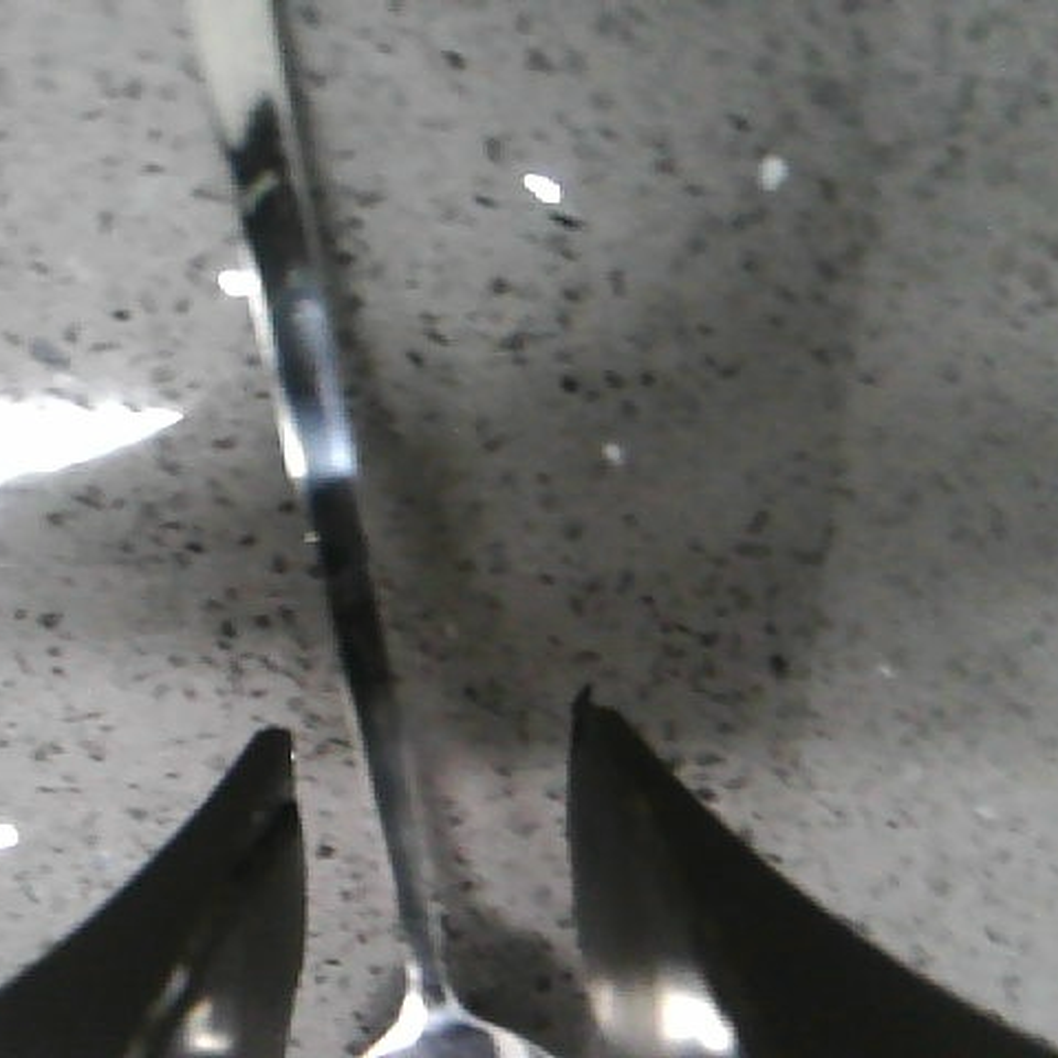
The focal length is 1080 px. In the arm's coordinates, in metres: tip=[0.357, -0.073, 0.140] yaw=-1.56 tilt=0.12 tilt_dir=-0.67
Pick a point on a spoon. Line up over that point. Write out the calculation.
Spoon: pixel (239, 38)
Going straight down, the gripper lands at: (424, 688)
Error right in the image ≈ -0.018 m
Error up in the image ≈ 0.080 m
Image right, in the arm's axes = (cos(yaw), sin(yaw)) = (cos(-1.56), sin(-1.56)) = (0.011, -1.000)
Image up, in the arm's axes = (-sin(yaw), cos(yaw)) = (1.000, 0.011)
Move = error right × image right + error up × image up = -0.018 × (0.011, -1.000) + 0.080 × (1.000, 0.011) = (0.080, 0.019) m
Goal = tip + move = (0.357, -0.073) + (0.080, 0.019) = (0.437, -0.054) m
Length of the move = √(0.080² + 0.019²) = 0.082 m
Lined up already (within 0.02 m)? 0.082 ≥ 0.02, so no
